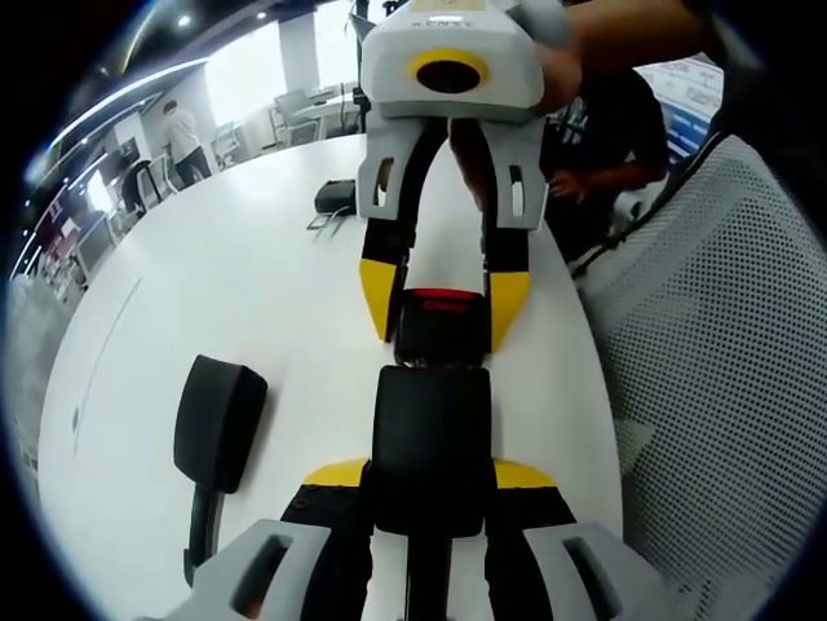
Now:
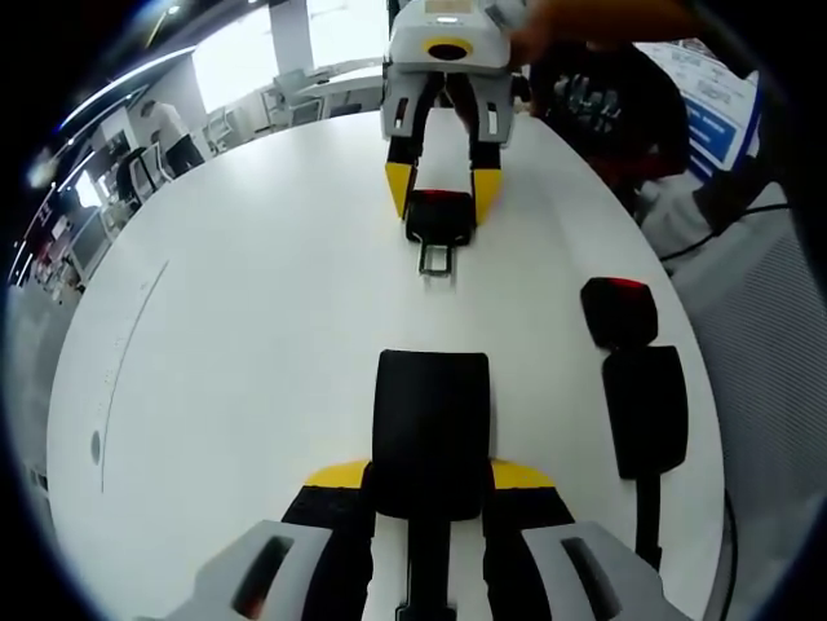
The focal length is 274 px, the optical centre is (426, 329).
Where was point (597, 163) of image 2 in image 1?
[566, 176]
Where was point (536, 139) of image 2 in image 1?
hidden
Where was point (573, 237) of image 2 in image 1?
[441, 248]
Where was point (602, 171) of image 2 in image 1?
[571, 184]
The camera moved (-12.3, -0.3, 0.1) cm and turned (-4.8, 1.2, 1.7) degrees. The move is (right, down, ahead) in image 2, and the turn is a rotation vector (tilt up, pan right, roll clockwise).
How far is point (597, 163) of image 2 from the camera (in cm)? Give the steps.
In image 1: (566, 176)
Lens distortion: too large to triangulate
Depth by eye ≈ 52.3 cm
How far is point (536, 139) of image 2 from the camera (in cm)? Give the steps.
In image 1: hidden, so can't triangulate
Depth by eye ≈ 33.3 cm
